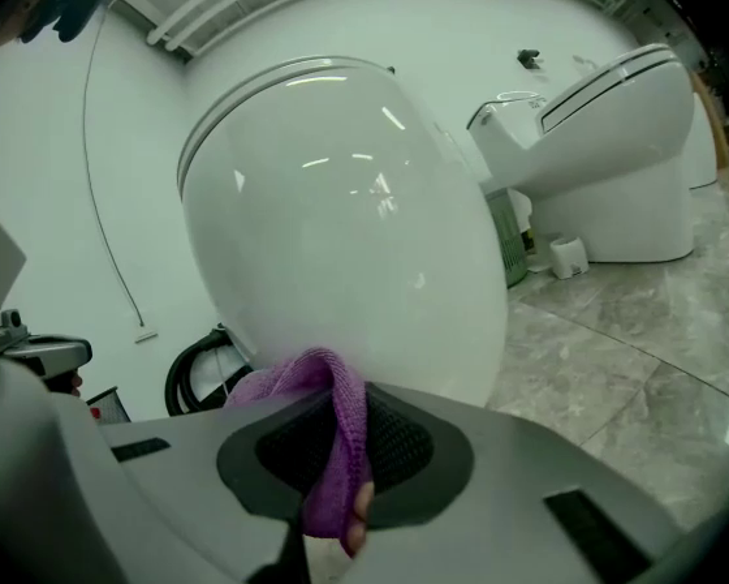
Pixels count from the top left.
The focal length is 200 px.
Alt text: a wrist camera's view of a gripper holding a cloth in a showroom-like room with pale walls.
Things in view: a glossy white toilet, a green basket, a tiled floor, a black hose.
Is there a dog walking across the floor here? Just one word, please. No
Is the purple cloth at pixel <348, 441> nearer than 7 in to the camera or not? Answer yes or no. yes
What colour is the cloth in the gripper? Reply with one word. Purple
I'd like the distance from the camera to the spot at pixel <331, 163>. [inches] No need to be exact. 4
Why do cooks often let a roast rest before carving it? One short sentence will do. Resting helps the meat keep its juices when it is cut.
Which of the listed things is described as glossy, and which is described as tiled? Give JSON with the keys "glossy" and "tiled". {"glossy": "toilet", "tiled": "floor"}
